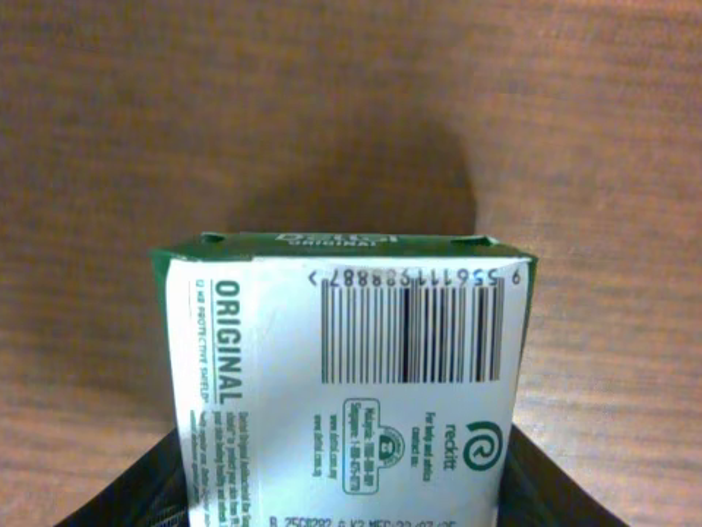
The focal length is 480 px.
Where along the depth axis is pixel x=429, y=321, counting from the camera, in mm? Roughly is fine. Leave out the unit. 66
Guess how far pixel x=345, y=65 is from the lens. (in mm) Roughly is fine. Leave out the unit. 88
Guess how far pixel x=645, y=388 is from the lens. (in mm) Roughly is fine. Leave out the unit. 103
